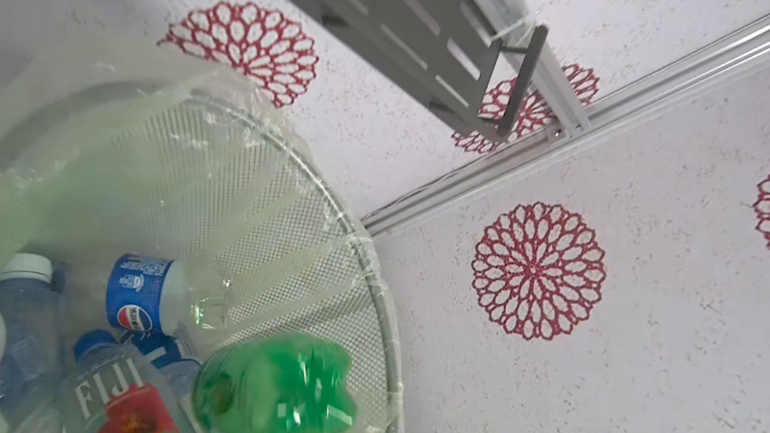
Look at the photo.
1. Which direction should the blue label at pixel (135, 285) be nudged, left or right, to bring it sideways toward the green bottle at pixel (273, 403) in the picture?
right
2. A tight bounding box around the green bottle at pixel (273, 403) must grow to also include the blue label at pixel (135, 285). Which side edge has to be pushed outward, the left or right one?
left
